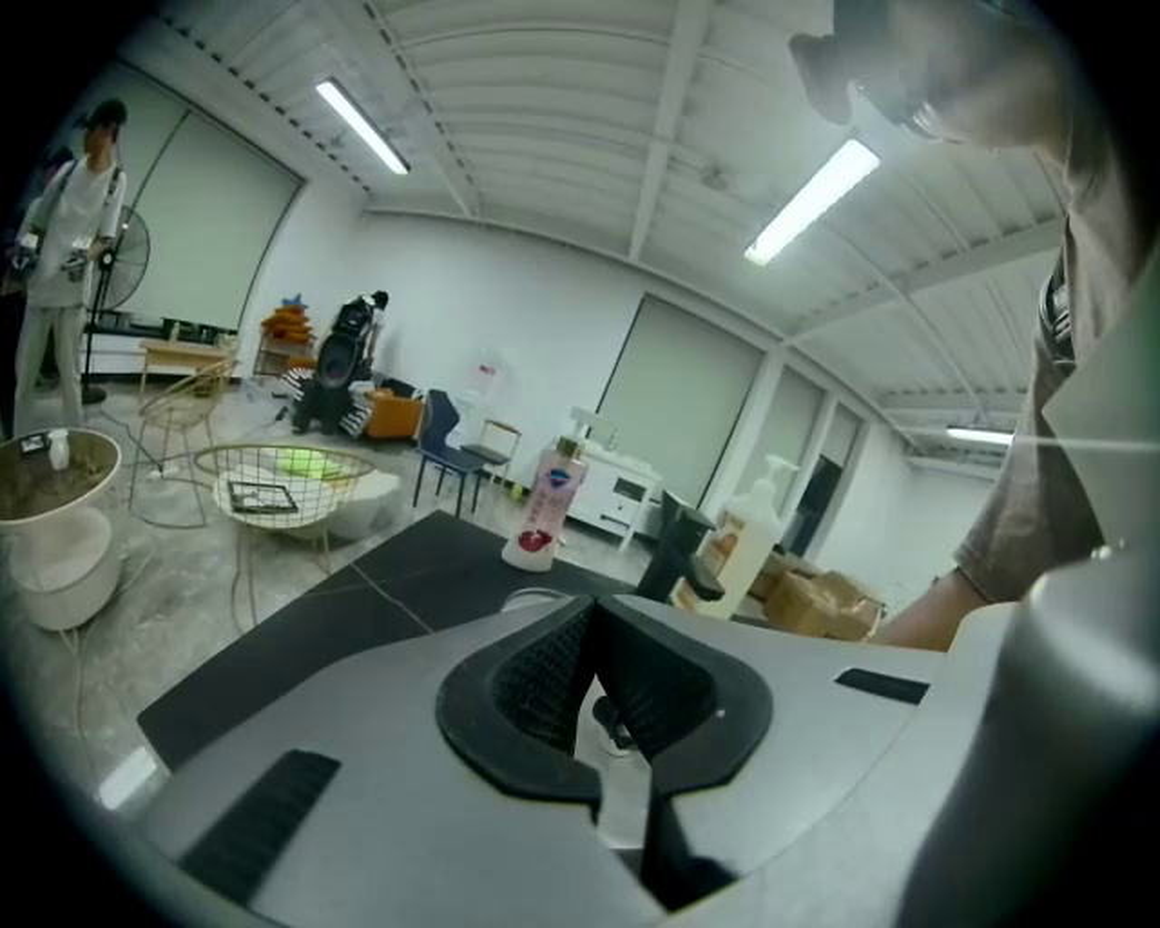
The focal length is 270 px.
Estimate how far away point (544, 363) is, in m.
2.837
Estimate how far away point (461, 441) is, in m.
2.629
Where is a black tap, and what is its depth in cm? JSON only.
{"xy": [676, 544], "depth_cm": 39.8}
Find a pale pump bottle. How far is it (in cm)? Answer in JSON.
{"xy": [747, 526], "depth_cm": 36.9}
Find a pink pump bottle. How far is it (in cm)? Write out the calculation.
Pixel: (544, 515)
Endpoints: (522, 568), (574, 438)
Apparent span = √((574 − 522)² + (568 − 438)²) = 140 px
True span ≈ 20.8 cm
Depth = focal length × true span ÷ apparent span = 270 × 20.8 ÷ 140 = 40.1 cm
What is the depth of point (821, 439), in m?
2.845
